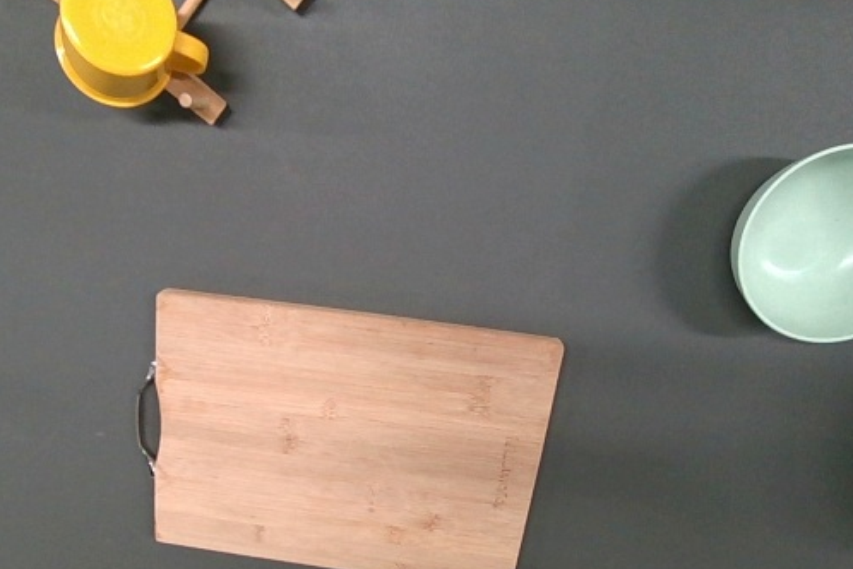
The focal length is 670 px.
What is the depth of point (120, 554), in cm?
63.2
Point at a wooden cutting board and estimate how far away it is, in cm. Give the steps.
Pixel: (358, 443)
Edges: (161, 416), (536, 466)
Size in the image = sqrt((536 - 161)**2 + (466 - 416)**2) = 378 px
True size ~ 32.2 cm
Depth = focal length * true size / size in the image = 670 * 32.2 / 378 = 57.1 cm
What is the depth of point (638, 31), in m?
0.461
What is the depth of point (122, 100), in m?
0.451
